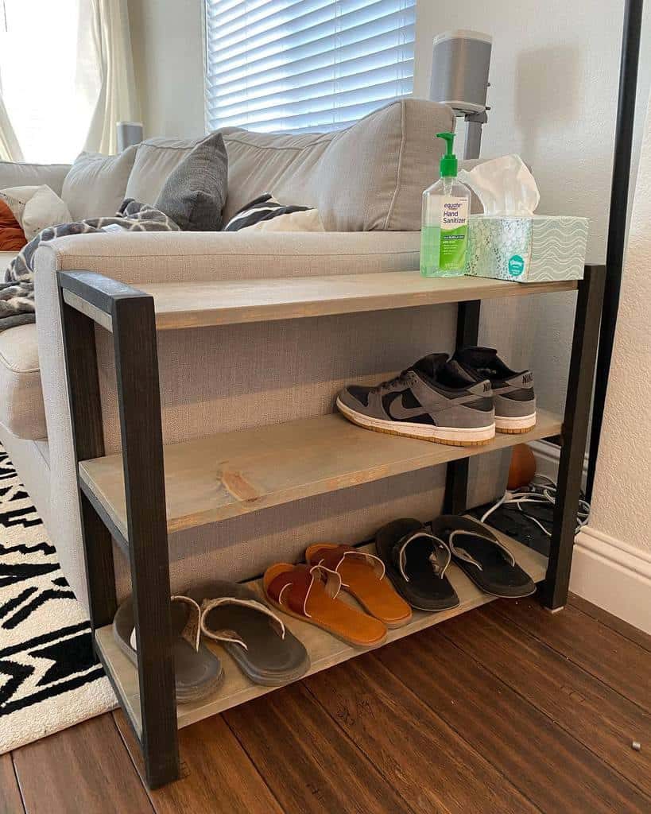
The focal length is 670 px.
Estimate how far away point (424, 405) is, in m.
1.064
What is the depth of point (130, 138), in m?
3.371
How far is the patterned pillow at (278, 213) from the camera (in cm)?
144.2
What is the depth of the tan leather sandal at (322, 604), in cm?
106.7
